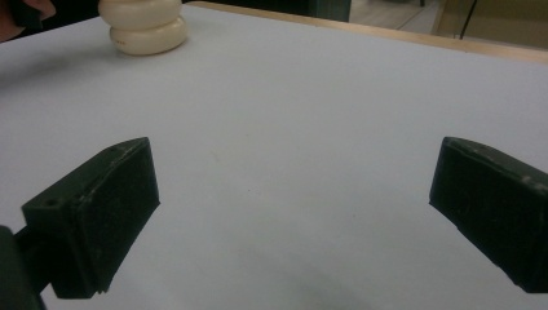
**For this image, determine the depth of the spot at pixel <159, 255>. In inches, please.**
From the lens, the spot at pixel <159, 255> is about 6.1 in away.

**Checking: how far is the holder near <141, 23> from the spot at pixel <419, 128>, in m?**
From the holder near <141, 23> to the spot at pixel <419, 128> it is 0.333 m.

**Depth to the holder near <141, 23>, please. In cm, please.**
The holder near <141, 23> has a depth from the camera of 34.2 cm.

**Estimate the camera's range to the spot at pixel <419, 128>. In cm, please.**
From the viewpoint of this photo, the spot at pixel <419, 128> is 22.3 cm away.

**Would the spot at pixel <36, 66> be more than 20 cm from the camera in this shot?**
Yes

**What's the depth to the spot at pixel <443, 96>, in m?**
The spot at pixel <443, 96> lies at roughly 0.256 m from the camera.

